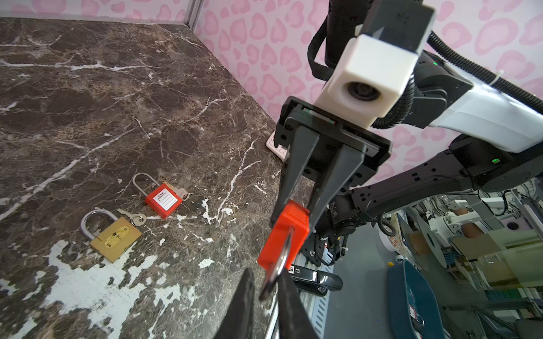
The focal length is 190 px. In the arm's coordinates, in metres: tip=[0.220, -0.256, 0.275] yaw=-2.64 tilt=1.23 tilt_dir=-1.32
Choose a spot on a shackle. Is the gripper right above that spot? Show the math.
Shackle: at (278, 264)
Where the gripper would land: (262, 279)
Error right in the picture: about 0.002 m
Error up in the picture: about 0.004 m
Picture right, in the arm's axes = (cos(yaw), sin(yaw)) = (cos(-2.64), sin(-2.64)) = (-0.877, -0.481)
Picture up, in the arm's axes = (-sin(yaw), cos(yaw)) = (0.481, -0.877)
Move = error right * picture right + error up * picture up = 0.002 * (-0.877, -0.481) + 0.004 * (0.481, -0.877) = (0.000, -0.004) m
New position = tip + move = (0.220, -0.256) + (0.000, -0.004) = (0.220, -0.260) m
Length of the move = sqrt(0.000^2 + (-0.004)^2) = 0.004 m
Lined up (within 0.02 m)? 0.004 < 0.02, so yes
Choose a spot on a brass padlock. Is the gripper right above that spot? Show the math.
Brass padlock: at (114, 235)
Where the gripper would land: (262, 279)
Error right in the picture: about -0.082 m
Error up in the picture: about 0.085 m
Picture right, in the arm's axes = (cos(yaw), sin(yaw)) = (cos(-2.64), sin(-2.64)) = (-0.877, -0.481)
Picture up, in the arm's axes = (-sin(yaw), cos(yaw)) = (0.481, -0.877)
Move = error right * picture right + error up * picture up = -0.082 * (-0.877, -0.481) + 0.085 * (0.481, -0.877) = (0.113, -0.035) m
New position = tip + move = (0.220, -0.256) + (0.113, -0.035) = (0.333, -0.291) m
Length of the move = sqrt(0.113^2 + (-0.035)^2) = 0.118 m
Lined up (within 0.02 m)? 0.118 >= 0.02, so no
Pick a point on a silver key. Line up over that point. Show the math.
Silver key: at (134, 217)
Where the gripper would land: (262, 279)
Error right in the picture: about -0.069 m
Error up in the picture: about 0.119 m
Picture right, in the arm's axes = (cos(yaw), sin(yaw)) = (cos(-2.64), sin(-2.64)) = (-0.877, -0.481)
Picture up, in the arm's axes = (-sin(yaw), cos(yaw)) = (0.481, -0.877)
Move = error right * picture right + error up * picture up = -0.069 * (-0.877, -0.481) + 0.119 * (0.481, -0.877) = (0.118, -0.071) m
New position = tip + move = (0.220, -0.256) + (0.118, -0.071) = (0.338, -0.327) m
Length of the move = sqrt(0.118^2 + (-0.071)^2) = 0.138 m
Lined up already (within 0.02 m)? 0.138 >= 0.02, so no
